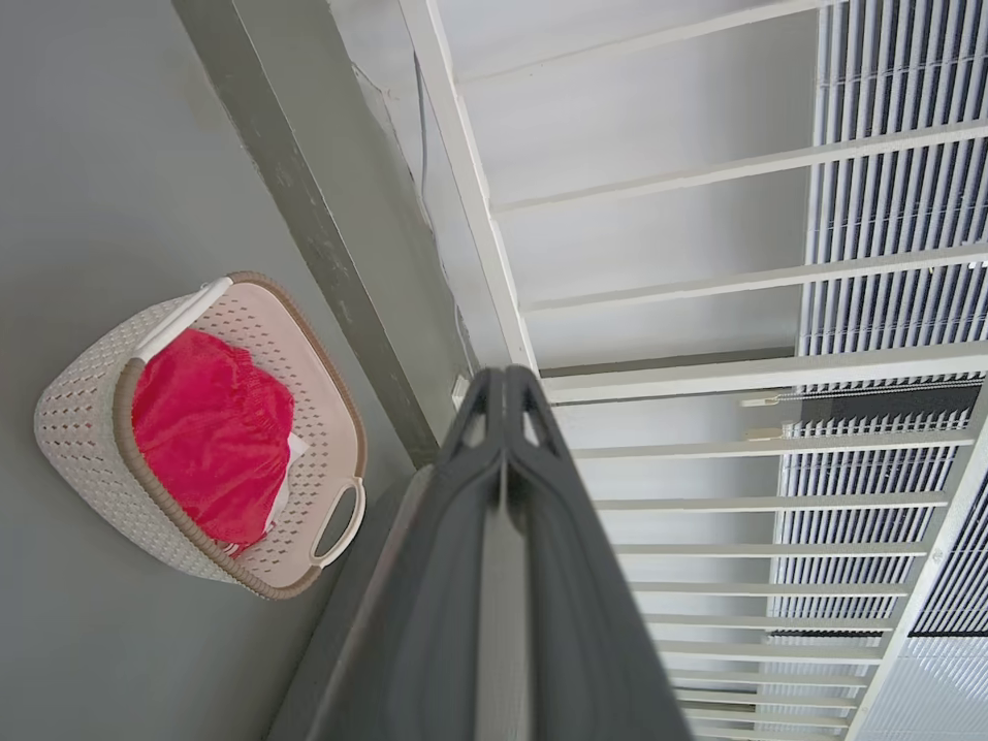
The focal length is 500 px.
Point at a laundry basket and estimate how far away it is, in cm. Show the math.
Pixel: (240, 308)
Edges: (126, 536), (321, 349)
Apparent size = √((321 − 126)² + (536 − 349)²) = 270 px
Physical size ≈ 24.5 cm
Depth = focal length × physical size ÷ apparent size = 500 × 24.5 ÷ 270 = 45.4 cm
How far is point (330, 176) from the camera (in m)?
0.719
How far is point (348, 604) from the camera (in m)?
0.636
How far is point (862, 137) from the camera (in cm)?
66.5
